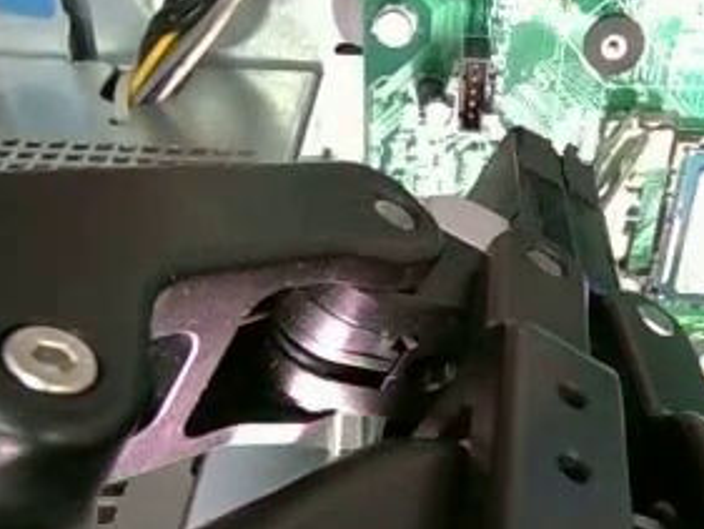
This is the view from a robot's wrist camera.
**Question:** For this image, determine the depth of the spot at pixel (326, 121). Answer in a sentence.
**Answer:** The distance between the lens and the spot at pixel (326, 121) is 0.224 metres.

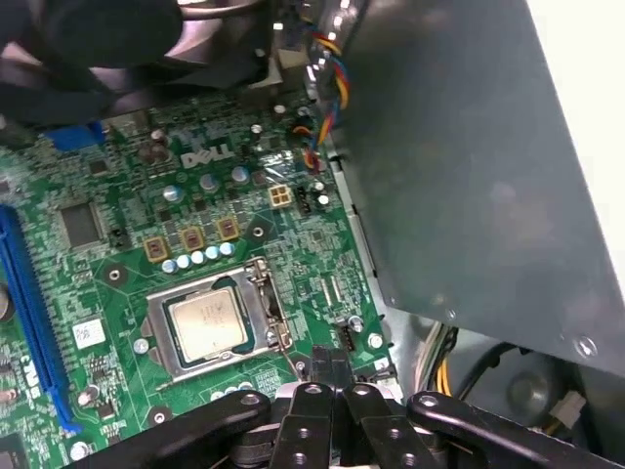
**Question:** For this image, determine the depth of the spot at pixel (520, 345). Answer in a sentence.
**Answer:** The distance between the lens and the spot at pixel (520, 345) is 0.117 metres.

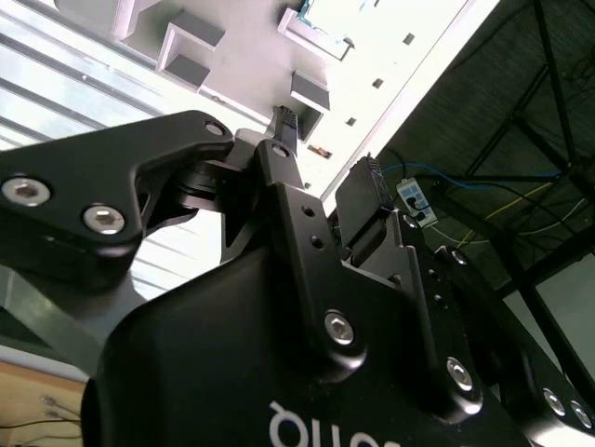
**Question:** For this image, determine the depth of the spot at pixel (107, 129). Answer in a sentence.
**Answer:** The distance between the lens and the spot at pixel (107, 129) is 0.086 metres.

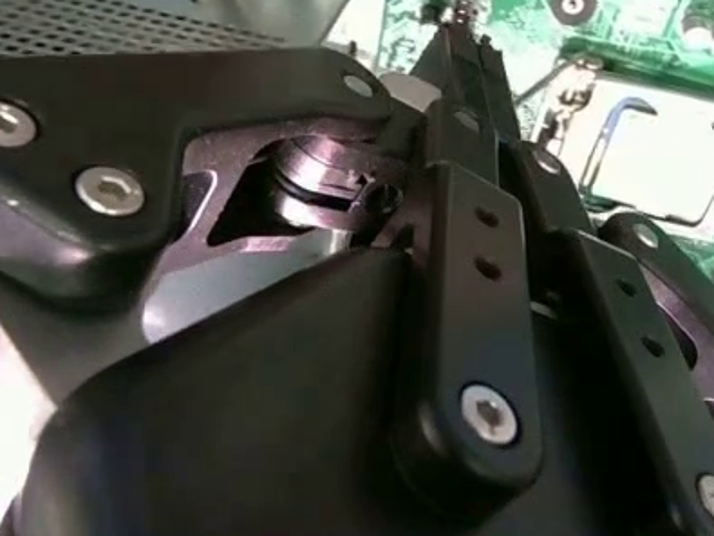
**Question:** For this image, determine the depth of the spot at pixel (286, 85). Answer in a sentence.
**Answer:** The distance between the lens and the spot at pixel (286, 85) is 0.109 metres.

